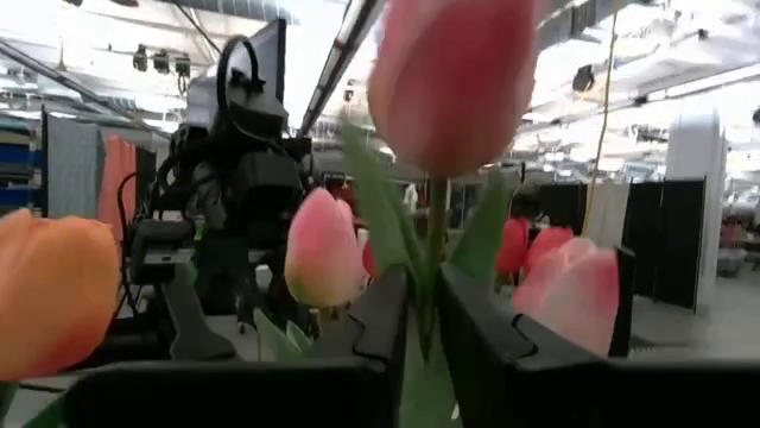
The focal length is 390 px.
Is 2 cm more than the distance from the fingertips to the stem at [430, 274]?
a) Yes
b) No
a)
